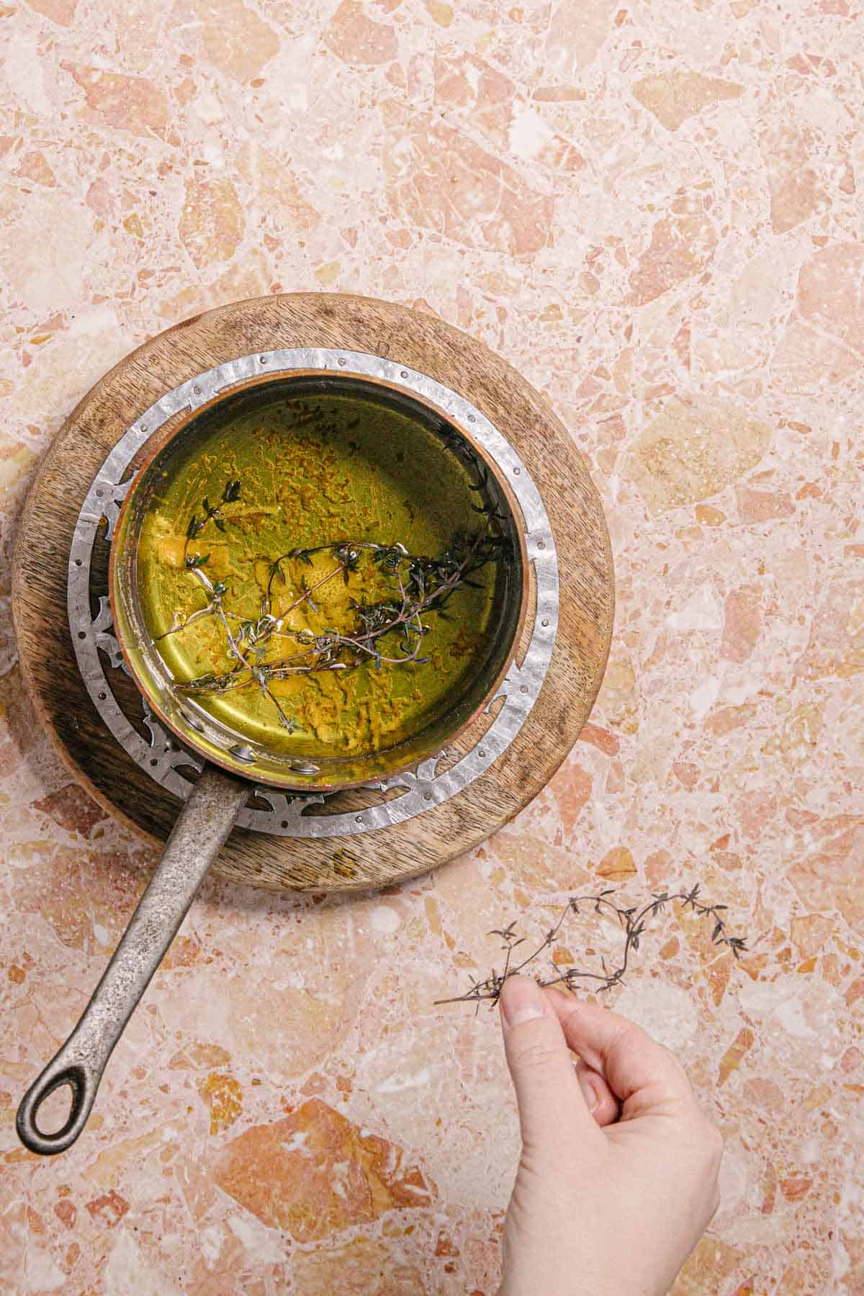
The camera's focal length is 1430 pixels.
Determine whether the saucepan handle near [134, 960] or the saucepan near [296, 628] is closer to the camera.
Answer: saucepan handle
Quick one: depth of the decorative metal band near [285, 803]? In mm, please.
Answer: 566
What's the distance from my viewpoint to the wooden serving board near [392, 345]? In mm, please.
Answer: 568
